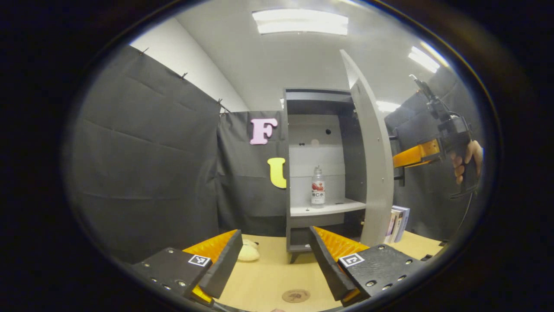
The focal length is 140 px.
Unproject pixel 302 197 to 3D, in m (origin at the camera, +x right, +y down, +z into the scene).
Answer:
(0.142, 0.246, 0.733)

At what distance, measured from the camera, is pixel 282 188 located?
4.391 ft

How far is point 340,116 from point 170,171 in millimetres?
1164

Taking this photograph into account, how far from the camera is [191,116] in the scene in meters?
0.948

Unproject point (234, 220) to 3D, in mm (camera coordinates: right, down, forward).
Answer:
(-419, 701, 1212)

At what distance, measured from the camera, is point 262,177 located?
1356mm

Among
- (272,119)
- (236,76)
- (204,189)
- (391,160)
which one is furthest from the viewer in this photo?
(236,76)

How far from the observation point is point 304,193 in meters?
0.738

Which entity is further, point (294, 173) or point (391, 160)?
point (294, 173)

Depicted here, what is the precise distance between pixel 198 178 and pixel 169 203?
1.283 feet

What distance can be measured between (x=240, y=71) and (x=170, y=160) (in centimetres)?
238.2

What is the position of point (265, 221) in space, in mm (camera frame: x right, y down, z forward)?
(-113, 691, 1216)

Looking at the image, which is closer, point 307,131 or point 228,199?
point 307,131

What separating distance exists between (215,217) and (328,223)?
3.228 feet

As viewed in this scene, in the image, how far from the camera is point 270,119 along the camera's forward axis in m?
1.568

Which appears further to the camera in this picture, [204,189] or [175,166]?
[204,189]

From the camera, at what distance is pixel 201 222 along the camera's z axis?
35.49 inches

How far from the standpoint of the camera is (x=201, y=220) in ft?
2.978

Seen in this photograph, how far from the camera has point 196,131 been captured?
1035mm

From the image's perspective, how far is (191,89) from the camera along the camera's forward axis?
894mm

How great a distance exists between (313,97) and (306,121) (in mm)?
246

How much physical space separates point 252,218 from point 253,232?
0.572 ft

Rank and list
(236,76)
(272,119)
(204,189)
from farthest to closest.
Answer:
(236,76) > (272,119) > (204,189)
